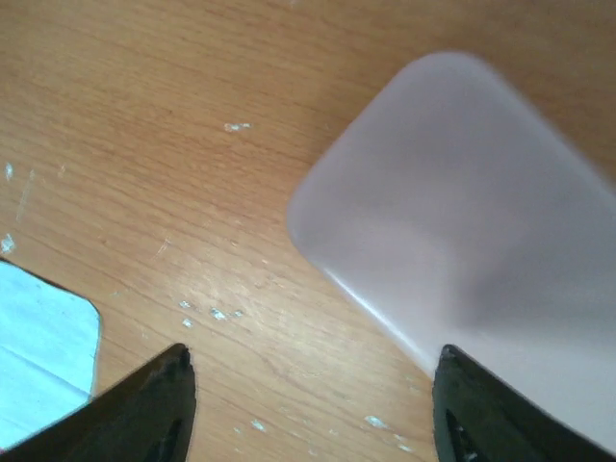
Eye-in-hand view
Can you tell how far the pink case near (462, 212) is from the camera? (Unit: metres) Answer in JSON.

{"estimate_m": 0.126}

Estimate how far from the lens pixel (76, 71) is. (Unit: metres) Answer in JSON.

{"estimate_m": 0.146}

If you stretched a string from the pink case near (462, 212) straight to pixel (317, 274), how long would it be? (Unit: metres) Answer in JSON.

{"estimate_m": 0.057}

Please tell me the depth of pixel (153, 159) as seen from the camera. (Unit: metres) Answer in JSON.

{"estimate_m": 0.149}

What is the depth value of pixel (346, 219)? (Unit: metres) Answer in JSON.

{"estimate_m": 0.137}

